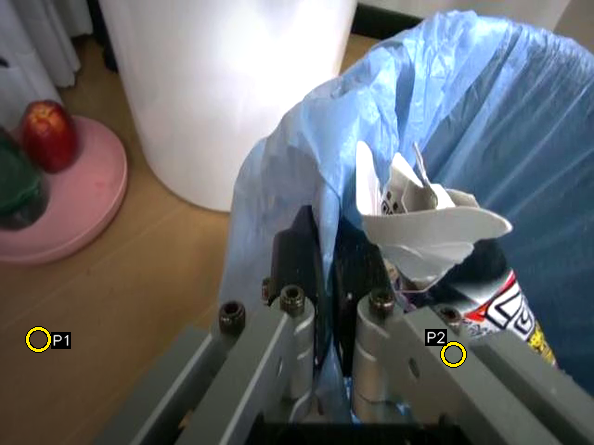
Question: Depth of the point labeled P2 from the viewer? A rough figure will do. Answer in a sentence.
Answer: It's about 66mm away.

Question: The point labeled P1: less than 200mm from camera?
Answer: nope

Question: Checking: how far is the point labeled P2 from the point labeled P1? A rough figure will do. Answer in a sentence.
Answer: I get 449mm.

